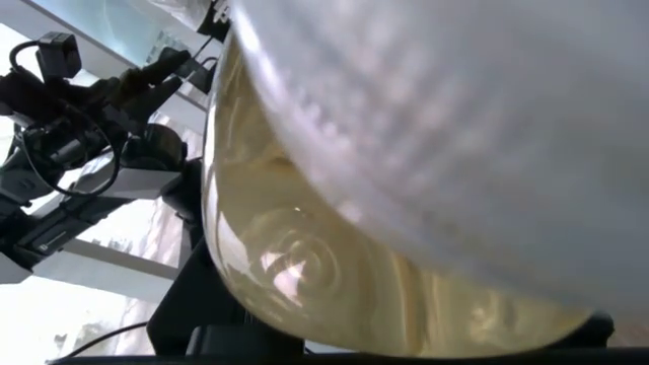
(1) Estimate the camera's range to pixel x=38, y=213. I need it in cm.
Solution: Roughly 44.5 centimeters.
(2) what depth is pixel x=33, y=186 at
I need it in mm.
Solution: 406 millimeters.
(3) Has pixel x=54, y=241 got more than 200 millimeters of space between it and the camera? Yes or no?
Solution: yes
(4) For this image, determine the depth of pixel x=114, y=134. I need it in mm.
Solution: About 403 millimeters.
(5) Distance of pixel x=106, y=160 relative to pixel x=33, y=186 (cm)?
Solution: roughly 9.1 centimeters
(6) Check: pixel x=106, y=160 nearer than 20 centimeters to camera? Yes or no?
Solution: no
